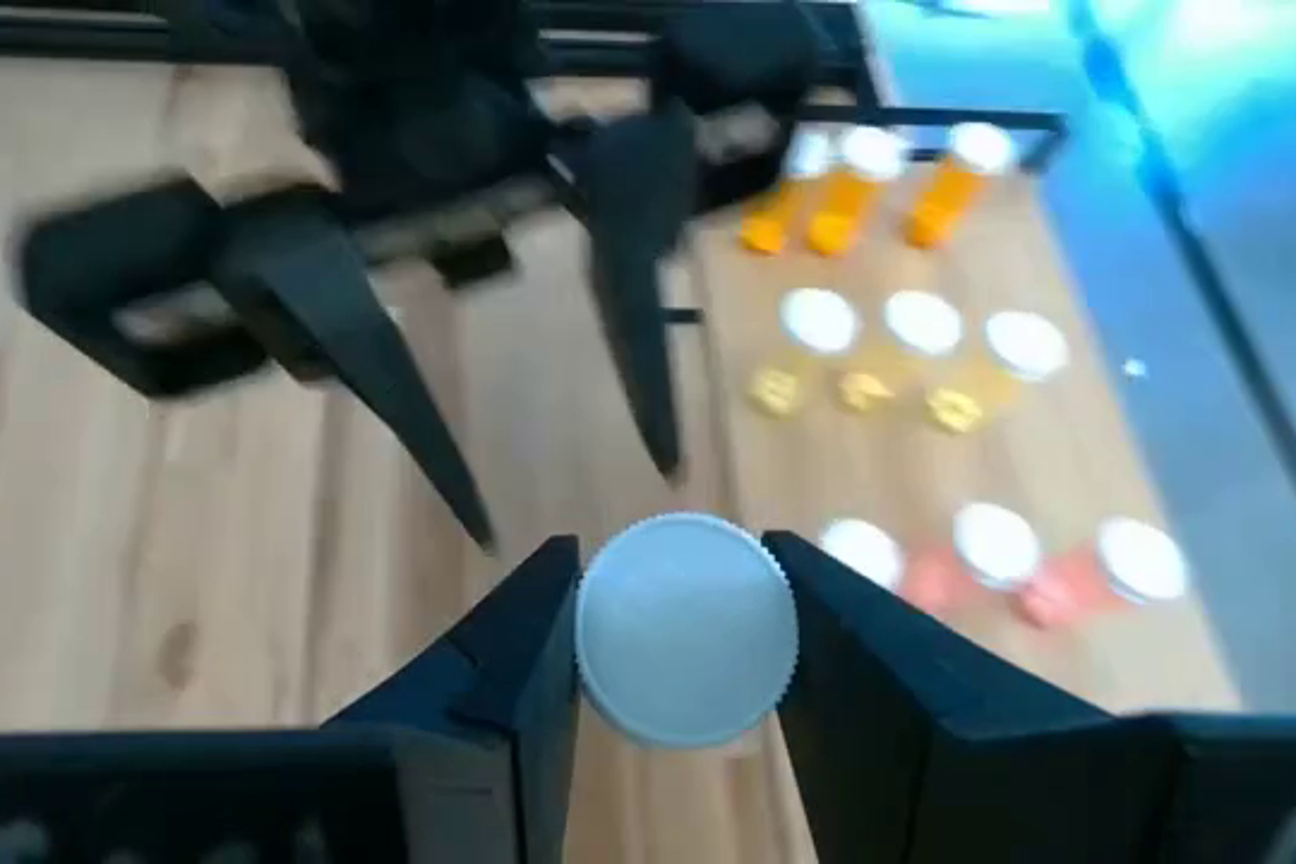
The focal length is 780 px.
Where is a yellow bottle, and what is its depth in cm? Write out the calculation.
Pixel: (980, 157)
Opposite edges: (933, 245), (992, 124)
Span in the image = √((992 - 933)² + (245 - 124)²) = 135 px
True span ≈ 6.2 cm
Distance from the camera = focal length × true span / span in the image = 780 × 6.2 / 135 = 35.8 cm
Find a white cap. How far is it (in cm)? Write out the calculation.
Pixel: (687, 608)
Opposite edges: (687, 514), (687, 747)
Span in the image = 747 - 514 = 233 px
True span ≈ 2.6 cm
Distance from the camera = focal length × true span / span in the image = 780 × 2.6 / 233 = 8.7 cm
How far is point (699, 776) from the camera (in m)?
0.416
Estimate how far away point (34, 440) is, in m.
0.449
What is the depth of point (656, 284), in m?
0.187
